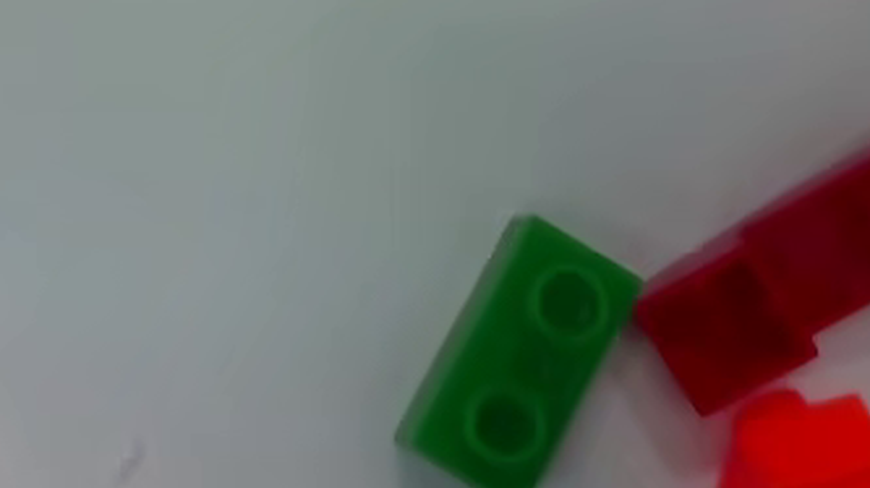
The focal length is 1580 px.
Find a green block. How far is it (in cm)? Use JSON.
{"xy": [518, 361], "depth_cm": 18.7}
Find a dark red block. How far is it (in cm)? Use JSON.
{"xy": [839, 254], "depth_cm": 19.5}
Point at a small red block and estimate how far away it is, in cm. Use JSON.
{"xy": [805, 471], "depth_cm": 18.3}
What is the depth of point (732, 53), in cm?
20.5
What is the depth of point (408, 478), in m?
0.19
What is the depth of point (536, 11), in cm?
20.4
